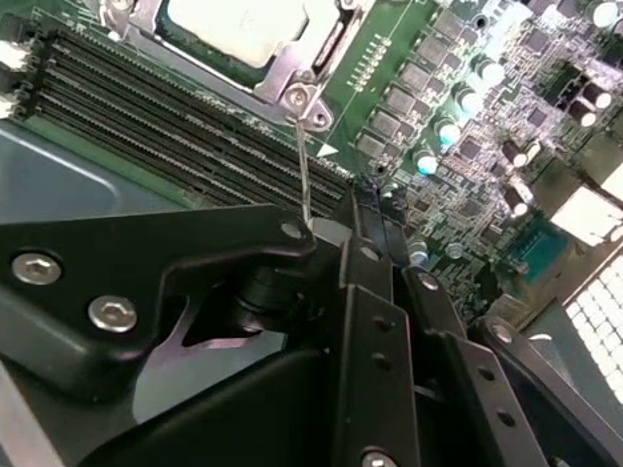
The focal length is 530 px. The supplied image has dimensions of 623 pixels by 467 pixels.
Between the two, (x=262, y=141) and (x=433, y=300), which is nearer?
(x=433, y=300)

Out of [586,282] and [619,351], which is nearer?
[619,351]

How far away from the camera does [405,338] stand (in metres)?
0.090

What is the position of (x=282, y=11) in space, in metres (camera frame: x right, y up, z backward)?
(-0.010, 0.076, -0.184)

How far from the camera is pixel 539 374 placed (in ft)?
0.344

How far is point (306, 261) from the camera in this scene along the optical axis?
0.111m

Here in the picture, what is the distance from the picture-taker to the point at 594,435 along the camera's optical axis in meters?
0.091

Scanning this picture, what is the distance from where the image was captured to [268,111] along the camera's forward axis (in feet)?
0.679

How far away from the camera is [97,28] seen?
19.6cm

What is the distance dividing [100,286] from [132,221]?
0.019 meters

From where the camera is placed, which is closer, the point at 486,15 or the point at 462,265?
the point at 486,15

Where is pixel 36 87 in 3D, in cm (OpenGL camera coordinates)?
(-10.2, 5.4, -20.0)

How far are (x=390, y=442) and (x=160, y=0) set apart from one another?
170 millimetres

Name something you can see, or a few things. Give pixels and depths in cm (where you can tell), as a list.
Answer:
- thin wire lever (302,158)
- cover (302,60): 19.3 cm

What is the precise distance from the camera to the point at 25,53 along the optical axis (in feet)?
0.611

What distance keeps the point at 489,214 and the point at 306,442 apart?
17.8cm

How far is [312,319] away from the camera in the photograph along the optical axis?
4.28 inches

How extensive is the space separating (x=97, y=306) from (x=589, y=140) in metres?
0.201
